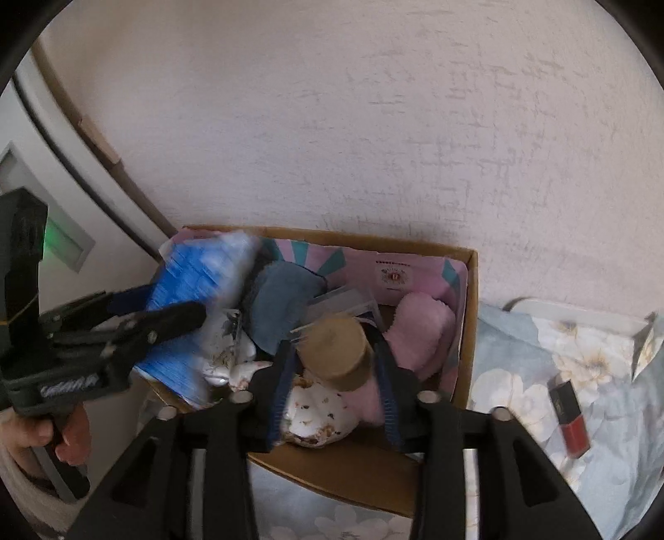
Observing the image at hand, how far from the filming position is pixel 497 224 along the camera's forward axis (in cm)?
14.0

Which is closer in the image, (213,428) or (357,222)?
(213,428)

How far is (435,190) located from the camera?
0.140 metres

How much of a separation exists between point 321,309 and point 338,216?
73 millimetres

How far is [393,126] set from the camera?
0.115 metres

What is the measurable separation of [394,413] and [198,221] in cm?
29.4

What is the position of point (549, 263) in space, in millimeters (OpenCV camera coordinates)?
(161, -12, 138)

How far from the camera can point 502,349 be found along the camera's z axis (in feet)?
0.624

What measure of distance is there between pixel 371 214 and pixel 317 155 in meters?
0.057

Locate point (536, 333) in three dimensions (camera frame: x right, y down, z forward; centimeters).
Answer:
(19.2, 5.0, 17.8)

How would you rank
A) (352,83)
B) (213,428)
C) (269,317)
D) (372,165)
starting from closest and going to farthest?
(213,428)
(352,83)
(372,165)
(269,317)

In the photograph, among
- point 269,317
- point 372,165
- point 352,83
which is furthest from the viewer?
point 269,317

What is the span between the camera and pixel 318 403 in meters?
0.149

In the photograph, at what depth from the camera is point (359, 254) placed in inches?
7.56

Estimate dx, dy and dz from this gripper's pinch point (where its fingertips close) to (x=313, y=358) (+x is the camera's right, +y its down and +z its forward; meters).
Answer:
(-0.009, -0.002, -0.020)

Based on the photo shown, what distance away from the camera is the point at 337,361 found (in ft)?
0.351

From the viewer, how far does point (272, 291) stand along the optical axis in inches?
7.93

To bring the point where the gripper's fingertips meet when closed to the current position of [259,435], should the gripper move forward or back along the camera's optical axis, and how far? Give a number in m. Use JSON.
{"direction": "back", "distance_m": 0.068}

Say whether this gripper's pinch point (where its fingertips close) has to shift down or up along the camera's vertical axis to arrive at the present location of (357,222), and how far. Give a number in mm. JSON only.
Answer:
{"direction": "up", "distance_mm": 79}

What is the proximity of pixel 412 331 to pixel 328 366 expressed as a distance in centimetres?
9.5

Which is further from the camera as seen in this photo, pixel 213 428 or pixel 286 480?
pixel 286 480

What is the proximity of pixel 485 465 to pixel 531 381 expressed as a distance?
0.603ft

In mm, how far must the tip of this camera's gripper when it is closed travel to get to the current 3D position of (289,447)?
81

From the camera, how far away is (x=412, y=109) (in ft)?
0.338

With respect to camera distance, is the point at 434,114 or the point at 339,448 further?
the point at 339,448

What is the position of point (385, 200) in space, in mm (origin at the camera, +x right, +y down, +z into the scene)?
(36, -52, 161)

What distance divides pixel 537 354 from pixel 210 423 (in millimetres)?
256
